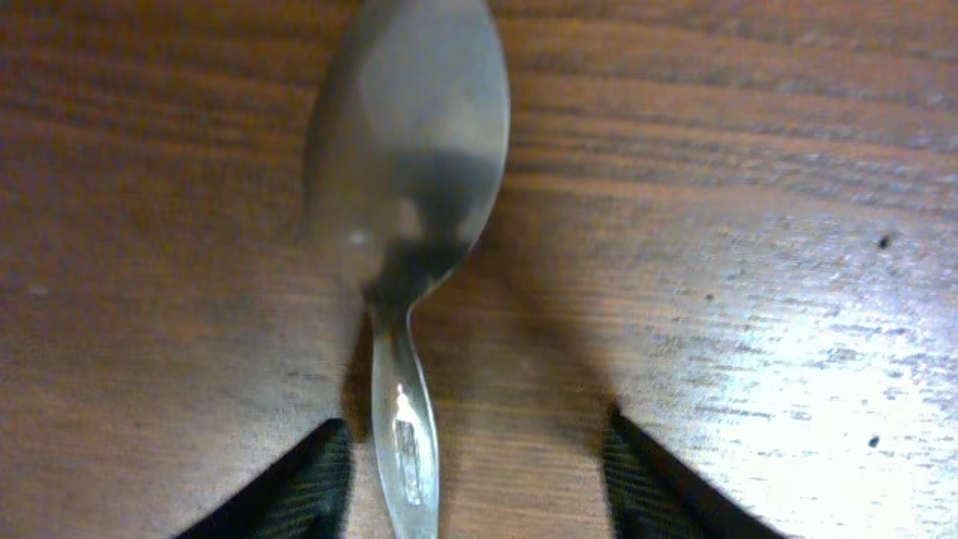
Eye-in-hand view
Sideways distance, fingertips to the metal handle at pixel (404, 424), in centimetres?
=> Left 1.3 cm.
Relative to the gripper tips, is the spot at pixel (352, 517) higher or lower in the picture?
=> Lower.
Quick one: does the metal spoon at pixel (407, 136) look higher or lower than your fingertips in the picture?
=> Higher.
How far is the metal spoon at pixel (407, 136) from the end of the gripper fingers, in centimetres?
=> 6.0 cm.
